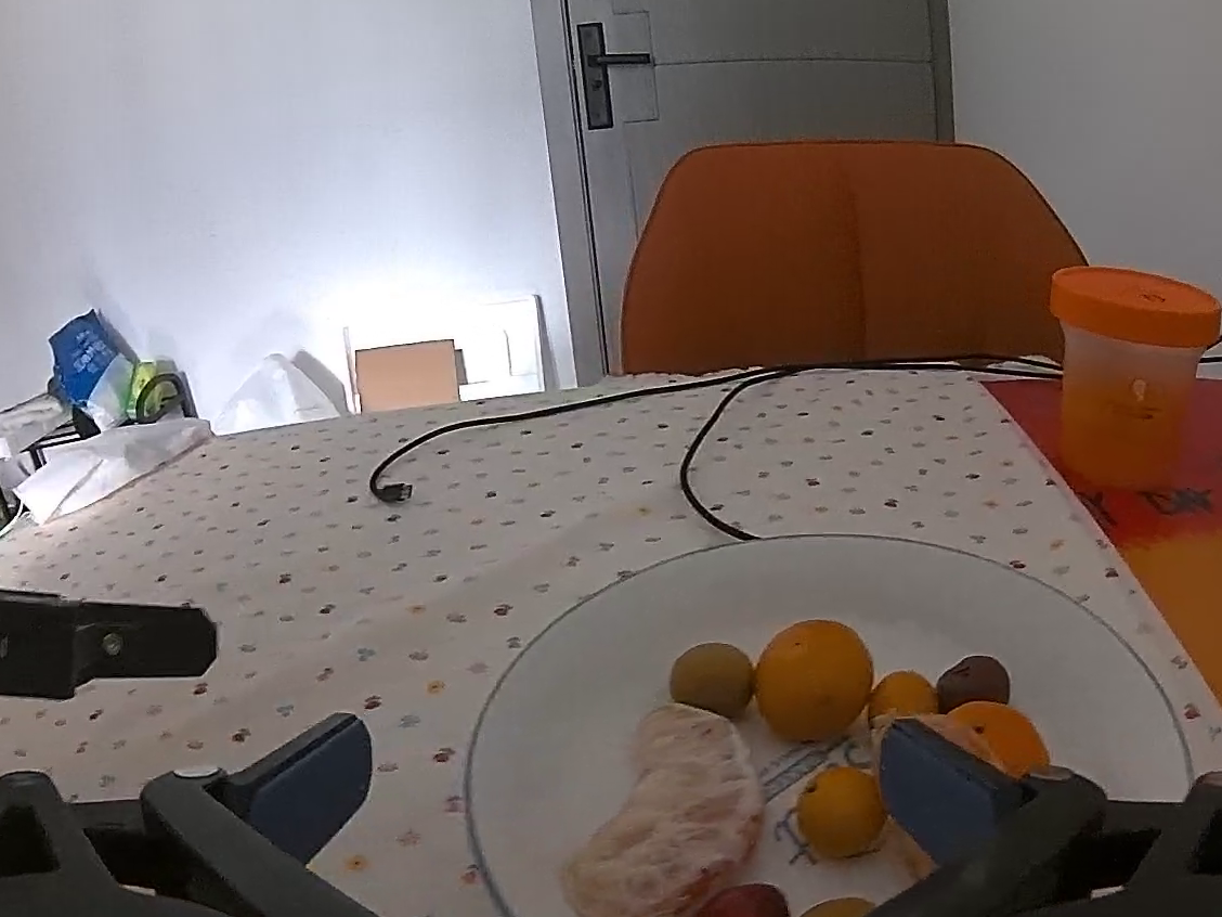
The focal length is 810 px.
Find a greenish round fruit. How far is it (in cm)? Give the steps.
Location: (713, 679)
Opposite edges: (672, 664), (753, 689)
Size in the image = √((753 - 672)² + (689 - 664)²) = 85 px
True size ≈ 2.8 cm
Depth = focal length × true size / size in the image = 810 × 2.8 / 85 = 26.7 cm
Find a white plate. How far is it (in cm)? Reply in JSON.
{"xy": [1087, 617], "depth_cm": 23.4}
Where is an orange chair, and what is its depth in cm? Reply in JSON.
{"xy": [848, 248], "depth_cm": 73.7}
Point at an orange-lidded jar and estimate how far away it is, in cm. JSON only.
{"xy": [1130, 389], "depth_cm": 35.5}
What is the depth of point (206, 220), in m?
1.617
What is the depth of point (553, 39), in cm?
143.6
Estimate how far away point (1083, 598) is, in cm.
29.5
